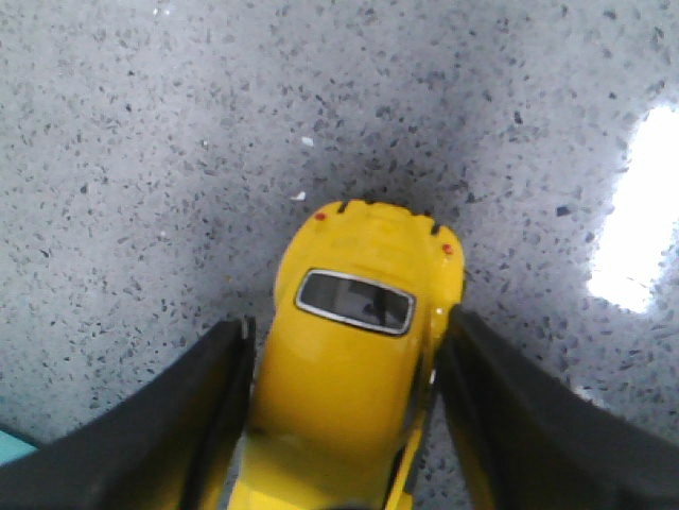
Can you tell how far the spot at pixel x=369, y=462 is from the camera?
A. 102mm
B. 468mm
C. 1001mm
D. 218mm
A. 102mm
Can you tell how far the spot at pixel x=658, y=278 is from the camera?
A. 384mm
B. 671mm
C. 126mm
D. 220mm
C. 126mm
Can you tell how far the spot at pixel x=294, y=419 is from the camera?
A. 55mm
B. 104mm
B. 104mm
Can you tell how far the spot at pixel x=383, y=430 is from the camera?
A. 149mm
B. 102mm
B. 102mm
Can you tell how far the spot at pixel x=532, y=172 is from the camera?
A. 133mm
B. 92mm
A. 133mm
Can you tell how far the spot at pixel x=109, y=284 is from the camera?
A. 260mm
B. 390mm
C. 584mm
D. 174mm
D. 174mm
